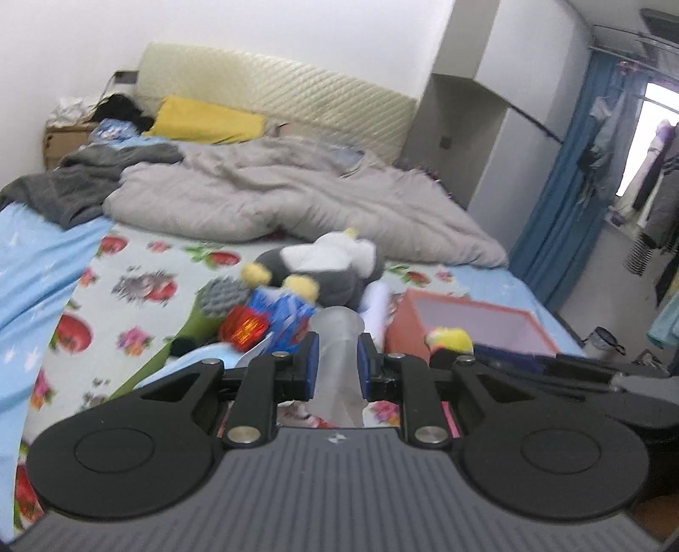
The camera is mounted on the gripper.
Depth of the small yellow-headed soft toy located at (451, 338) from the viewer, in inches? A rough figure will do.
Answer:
8 inches
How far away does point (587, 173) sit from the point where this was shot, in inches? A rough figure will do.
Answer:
57 inches
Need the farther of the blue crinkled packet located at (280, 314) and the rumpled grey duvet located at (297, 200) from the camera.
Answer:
the rumpled grey duvet
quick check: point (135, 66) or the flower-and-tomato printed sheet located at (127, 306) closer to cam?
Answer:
the flower-and-tomato printed sheet located at (127, 306)
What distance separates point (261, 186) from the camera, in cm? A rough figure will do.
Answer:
82 centimeters
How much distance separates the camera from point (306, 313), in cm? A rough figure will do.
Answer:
42 centimeters
